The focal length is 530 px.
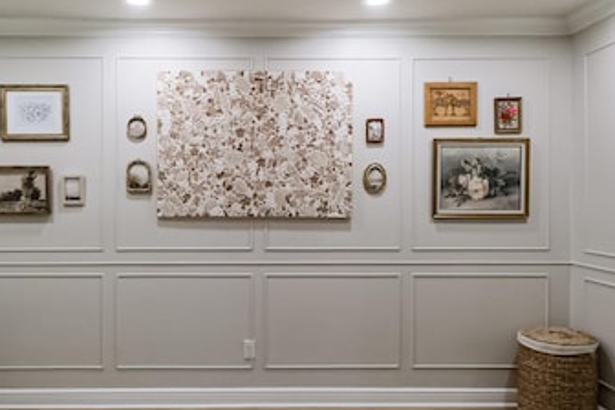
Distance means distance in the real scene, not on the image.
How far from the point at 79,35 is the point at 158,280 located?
1803mm

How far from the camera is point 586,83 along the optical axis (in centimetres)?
372

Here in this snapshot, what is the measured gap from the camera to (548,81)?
12.7 feet

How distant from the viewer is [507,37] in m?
3.82

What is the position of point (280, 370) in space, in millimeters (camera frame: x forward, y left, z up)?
(3761, 203, -1168)

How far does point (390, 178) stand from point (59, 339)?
2584 millimetres

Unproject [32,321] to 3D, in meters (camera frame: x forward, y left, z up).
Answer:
(3.54, 1.93, -0.81)

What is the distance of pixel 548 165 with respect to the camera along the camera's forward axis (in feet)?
12.7

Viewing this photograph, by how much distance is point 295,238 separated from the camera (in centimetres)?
375

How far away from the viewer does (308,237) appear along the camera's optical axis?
3759 mm

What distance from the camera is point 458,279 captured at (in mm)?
3853

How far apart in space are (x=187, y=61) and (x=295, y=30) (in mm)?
788

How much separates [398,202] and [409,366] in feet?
3.82

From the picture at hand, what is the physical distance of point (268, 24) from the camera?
3616 mm

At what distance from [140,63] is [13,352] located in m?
2.20

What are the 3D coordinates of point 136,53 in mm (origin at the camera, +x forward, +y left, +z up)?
(3581, 1210, 1062)

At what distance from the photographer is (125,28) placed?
11.6 feet

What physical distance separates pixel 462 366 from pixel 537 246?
999mm
